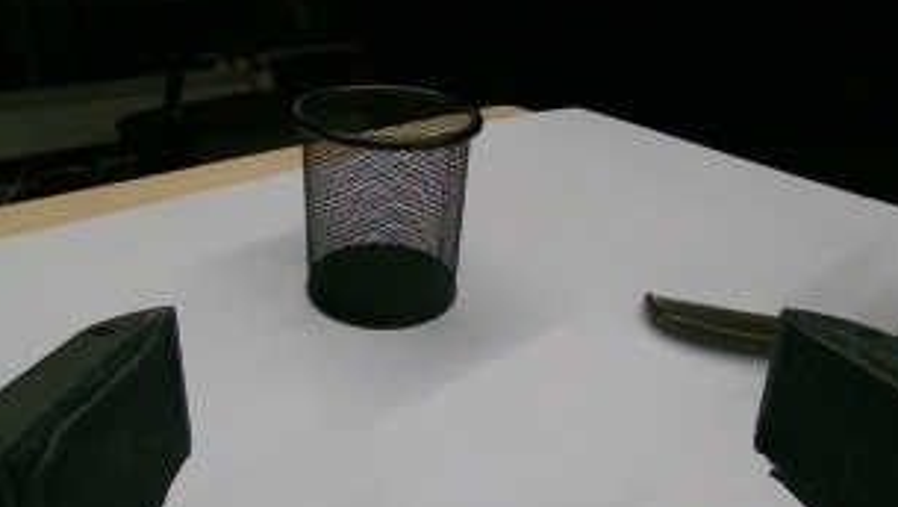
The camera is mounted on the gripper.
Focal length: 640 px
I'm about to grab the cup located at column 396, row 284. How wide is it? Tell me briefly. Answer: That'd be about 7.4 centimetres.
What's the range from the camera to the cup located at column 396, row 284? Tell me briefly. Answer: Roughly 31.6 centimetres from the viewpoint.
